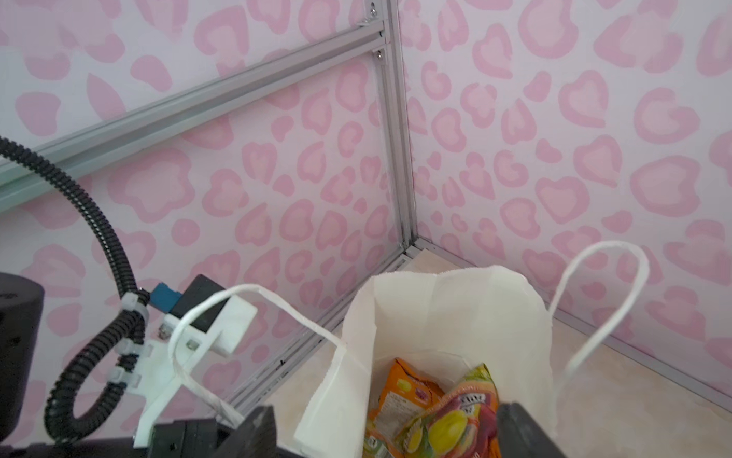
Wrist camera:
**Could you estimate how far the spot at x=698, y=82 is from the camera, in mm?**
322 mm

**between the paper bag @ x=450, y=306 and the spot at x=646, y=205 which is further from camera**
the spot at x=646, y=205

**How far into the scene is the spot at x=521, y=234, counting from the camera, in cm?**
56.7 cm

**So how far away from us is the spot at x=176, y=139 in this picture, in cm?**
42.5 cm

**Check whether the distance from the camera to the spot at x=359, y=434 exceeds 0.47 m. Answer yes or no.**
no

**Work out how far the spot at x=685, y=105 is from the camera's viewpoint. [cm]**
33.7 cm

